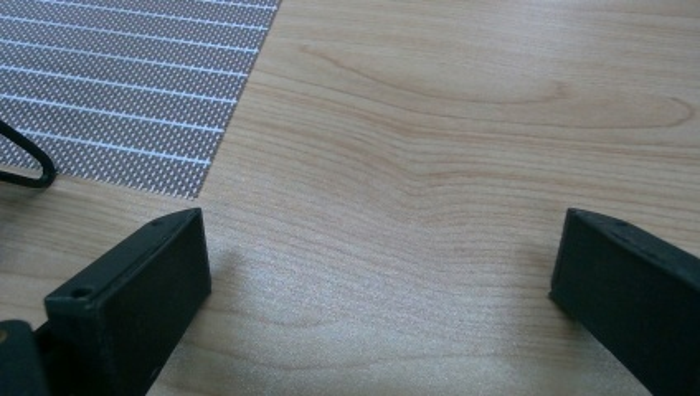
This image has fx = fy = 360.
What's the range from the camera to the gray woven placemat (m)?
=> 0.127
